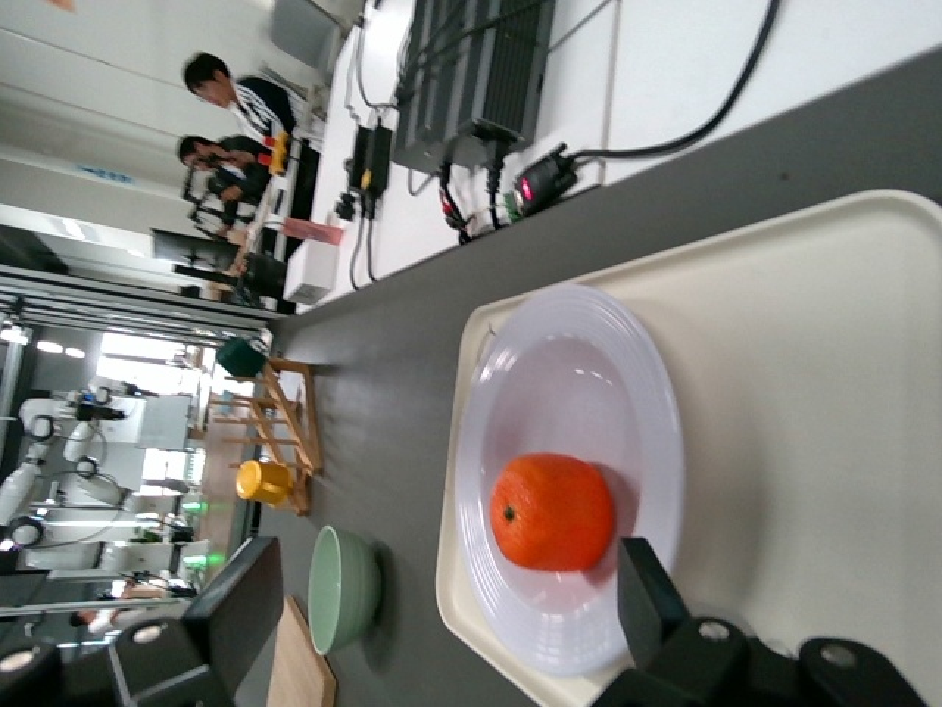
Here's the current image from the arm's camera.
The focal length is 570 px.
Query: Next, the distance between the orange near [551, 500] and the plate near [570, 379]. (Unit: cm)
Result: 10.6 centimeters
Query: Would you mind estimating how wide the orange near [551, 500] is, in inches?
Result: 2.8 inches
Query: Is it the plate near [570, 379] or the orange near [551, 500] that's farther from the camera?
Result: The plate
